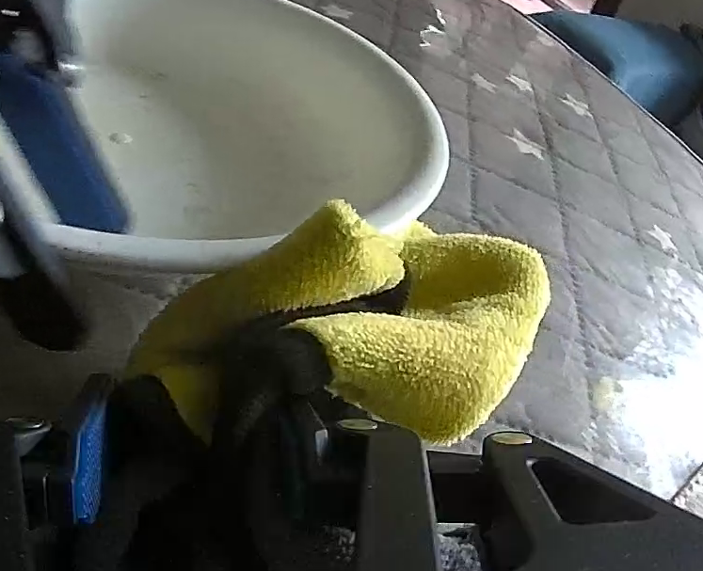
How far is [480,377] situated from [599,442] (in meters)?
0.153

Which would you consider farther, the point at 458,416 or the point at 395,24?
the point at 395,24

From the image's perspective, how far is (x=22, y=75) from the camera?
4.99 inches

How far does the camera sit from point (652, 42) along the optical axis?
135.7 centimetres

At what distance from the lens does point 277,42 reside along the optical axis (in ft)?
0.749

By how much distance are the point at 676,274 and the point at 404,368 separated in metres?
0.311

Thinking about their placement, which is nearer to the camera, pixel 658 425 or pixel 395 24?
pixel 658 425

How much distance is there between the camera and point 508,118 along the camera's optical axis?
16.99 inches

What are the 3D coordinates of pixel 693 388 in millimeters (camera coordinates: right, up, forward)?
(164, -51, 303)

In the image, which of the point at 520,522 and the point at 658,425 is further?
the point at 658,425

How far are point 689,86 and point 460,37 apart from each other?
1217mm

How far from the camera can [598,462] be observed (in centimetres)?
24.5

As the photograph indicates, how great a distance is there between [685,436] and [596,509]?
23.0cm

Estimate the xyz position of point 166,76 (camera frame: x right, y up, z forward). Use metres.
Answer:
(-0.063, 0.072, 0.228)

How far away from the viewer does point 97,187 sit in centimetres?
14.4

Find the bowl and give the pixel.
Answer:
(269, 122)

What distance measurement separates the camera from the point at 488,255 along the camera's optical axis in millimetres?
141

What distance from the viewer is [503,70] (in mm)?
491
